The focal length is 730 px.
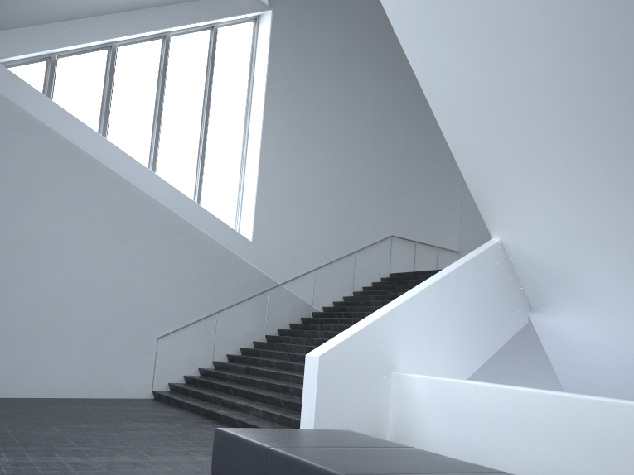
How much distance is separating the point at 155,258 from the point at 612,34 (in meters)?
10.3

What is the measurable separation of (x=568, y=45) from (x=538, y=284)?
21.4 ft

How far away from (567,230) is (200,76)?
9404 mm

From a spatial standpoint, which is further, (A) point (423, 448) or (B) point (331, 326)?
(B) point (331, 326)

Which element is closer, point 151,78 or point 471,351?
point 471,351

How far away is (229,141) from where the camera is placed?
59.0 feet

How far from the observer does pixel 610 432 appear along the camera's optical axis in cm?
755

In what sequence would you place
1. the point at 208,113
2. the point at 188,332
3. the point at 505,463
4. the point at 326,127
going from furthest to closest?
1. the point at 326,127
2. the point at 208,113
3. the point at 188,332
4. the point at 505,463

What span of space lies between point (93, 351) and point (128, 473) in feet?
25.3

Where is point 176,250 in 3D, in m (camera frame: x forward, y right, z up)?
(16.00, -3.08, -0.28)

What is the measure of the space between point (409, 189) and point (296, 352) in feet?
26.7

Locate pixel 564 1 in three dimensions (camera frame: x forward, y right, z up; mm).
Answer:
(8598, 2882, 2753)

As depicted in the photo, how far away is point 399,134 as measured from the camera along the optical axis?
2175cm

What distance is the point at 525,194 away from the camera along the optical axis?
40.8 feet

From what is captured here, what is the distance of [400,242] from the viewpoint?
2153cm

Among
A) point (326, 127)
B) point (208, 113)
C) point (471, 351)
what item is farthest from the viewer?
point (326, 127)

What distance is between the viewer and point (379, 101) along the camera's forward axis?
21173 millimetres

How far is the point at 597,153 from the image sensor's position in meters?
10.2

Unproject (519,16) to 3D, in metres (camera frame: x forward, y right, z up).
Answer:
(9.37, 2.56, 2.80)

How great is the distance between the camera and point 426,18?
1089cm

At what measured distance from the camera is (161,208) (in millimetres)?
15777

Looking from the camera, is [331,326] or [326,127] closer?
[331,326]

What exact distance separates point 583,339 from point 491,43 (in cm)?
732
